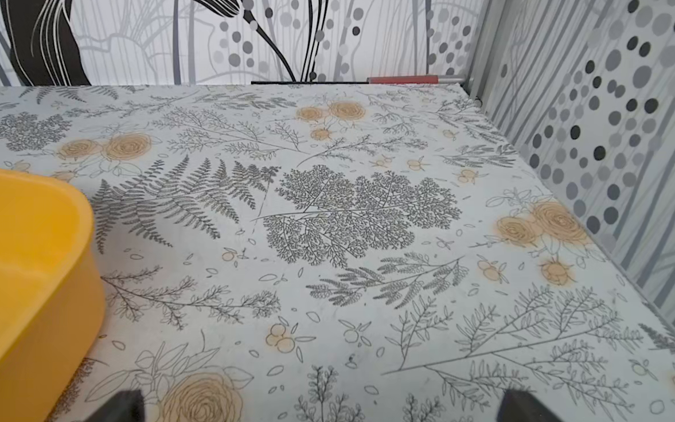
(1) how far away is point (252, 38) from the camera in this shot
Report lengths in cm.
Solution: 44.1 cm
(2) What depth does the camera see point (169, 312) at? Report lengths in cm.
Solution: 22.3 cm
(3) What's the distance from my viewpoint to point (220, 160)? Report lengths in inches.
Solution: 13.2 in
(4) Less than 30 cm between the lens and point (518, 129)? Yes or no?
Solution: no
